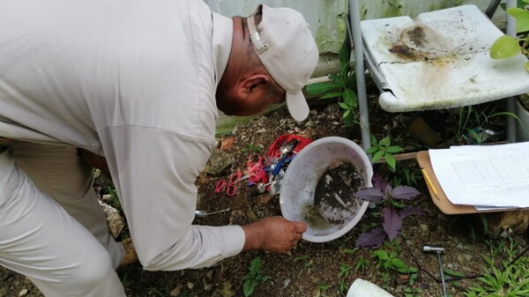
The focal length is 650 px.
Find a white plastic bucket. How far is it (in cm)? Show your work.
Pixel: (310, 177)
Edges: (302, 237), (341, 137)
Size in pixels = sqrt((341 - 302)^2 + (237 - 137)^2) = 107 px
Physical size: about 30.2 cm
Distance from the camera = focal length * physical size / size in pixels = 650 * 30.2 / 107 = 183.5 cm
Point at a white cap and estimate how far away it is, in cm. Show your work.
Pixel: (286, 53)
Edges: (270, 7), (306, 117)
Size in pixels = sqrt((306 - 270)^2 + (117 - 7)^2) = 116 px
Physical size: about 24.5 cm
Distance from the camera = focal length * physical size / size in pixels = 650 * 24.5 / 116 = 137.3 cm
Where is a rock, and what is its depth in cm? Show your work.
Pixel: (113, 219)
Edges: (100, 200), (118, 233)
Size in pixels = sqrt((118 - 100)^2 + (233 - 200)^2) = 38 px
Physical size: about 11.3 cm
Distance from the camera = focal length * physical size / size in pixels = 650 * 11.3 / 38 = 193.3 cm
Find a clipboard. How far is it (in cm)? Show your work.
Pixel: (440, 192)
Edges: (415, 157), (483, 212)
Size in pixels = sqrt((483 - 415)^2 + (212 - 157)^2) = 87 px
Physical size: about 21.6 cm
Distance from the camera = focal length * physical size / size in pixels = 650 * 21.6 / 87 = 161.4 cm
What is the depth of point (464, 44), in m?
1.72
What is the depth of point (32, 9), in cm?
125.4
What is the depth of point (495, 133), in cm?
187.8
